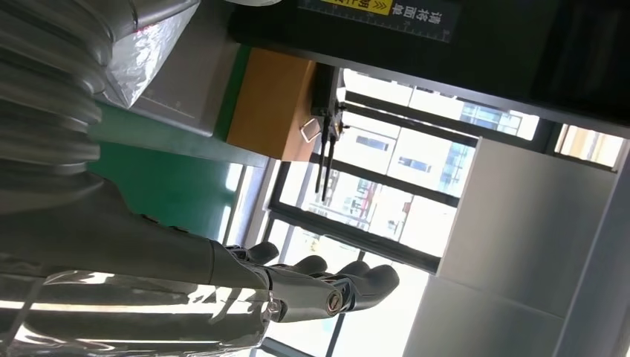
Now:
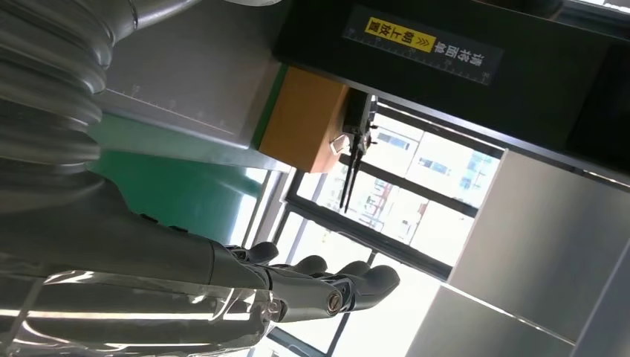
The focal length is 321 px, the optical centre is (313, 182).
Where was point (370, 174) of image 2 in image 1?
[352, 174]
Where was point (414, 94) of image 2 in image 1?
[377, 59]
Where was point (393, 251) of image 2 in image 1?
[382, 249]
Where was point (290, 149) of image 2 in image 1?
[259, 137]
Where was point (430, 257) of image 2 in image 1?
[418, 251]
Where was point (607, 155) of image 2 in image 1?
[571, 101]
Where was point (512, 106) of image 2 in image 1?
[474, 61]
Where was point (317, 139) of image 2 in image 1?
[286, 124]
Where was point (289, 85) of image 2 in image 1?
[252, 70]
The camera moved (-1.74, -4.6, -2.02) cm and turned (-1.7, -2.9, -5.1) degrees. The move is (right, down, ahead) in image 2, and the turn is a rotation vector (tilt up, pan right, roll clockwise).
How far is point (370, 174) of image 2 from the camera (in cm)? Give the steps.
Match in image 1: (352, 174)
Lens distortion: small
With the camera's turn undone = (352, 174) rotated by (1.7, 2.9, 5.1) degrees = (370, 169)
Disparity in y = 169 − 174 = -5 px, too small to triangulate
Estimated depth ≈ 303.2 cm
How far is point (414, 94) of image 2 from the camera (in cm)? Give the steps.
Match in image 1: (377, 59)
Lens distortion: small
With the camera's turn undone = (377, 59) rotated by (1.7, 2.9, 5.1) degrees = (406, 53)
Disparity in y = 53 − 94 = -41 px
Pixels from centre = 53 − 182 = -129 px
Depth = (focal length × move down − pixels from centre × move ahead) ÷ disparity = (321 × (-4.6) − (-129) × (-2.02)) ÷ (-41) = (-1476.6 − 260.58) ÷ (-41) = -1737.18 ÷ (-41) = 42.4 cm
